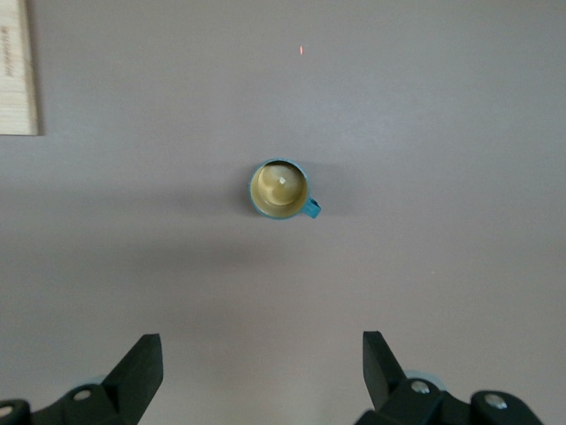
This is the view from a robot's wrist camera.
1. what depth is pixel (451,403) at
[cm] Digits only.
10.4
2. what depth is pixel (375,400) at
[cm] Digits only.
12.8
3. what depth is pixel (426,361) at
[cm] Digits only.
59.5
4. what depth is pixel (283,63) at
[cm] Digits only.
51.9
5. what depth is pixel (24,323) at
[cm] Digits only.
59.4
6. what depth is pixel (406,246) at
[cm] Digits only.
56.2
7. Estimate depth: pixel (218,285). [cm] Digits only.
57.8
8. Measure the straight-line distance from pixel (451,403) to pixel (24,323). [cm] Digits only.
71.9
